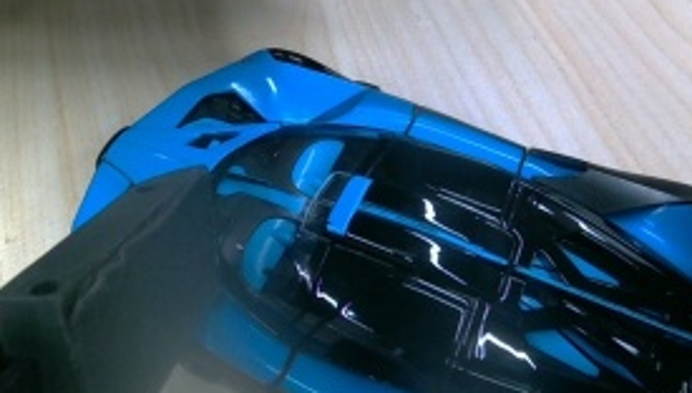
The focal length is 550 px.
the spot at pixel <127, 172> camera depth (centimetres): 10.4
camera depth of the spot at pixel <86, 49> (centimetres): 16.5
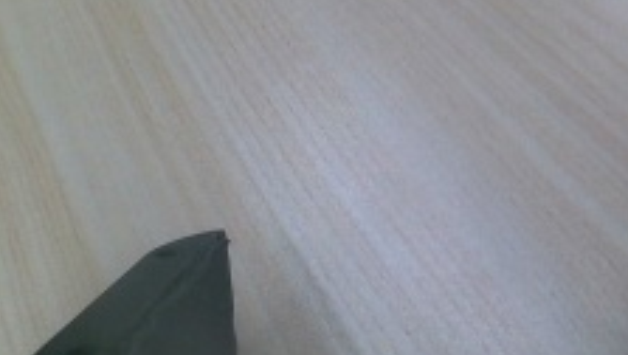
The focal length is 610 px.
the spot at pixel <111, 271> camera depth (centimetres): 11.5
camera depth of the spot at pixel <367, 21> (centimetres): 14.2
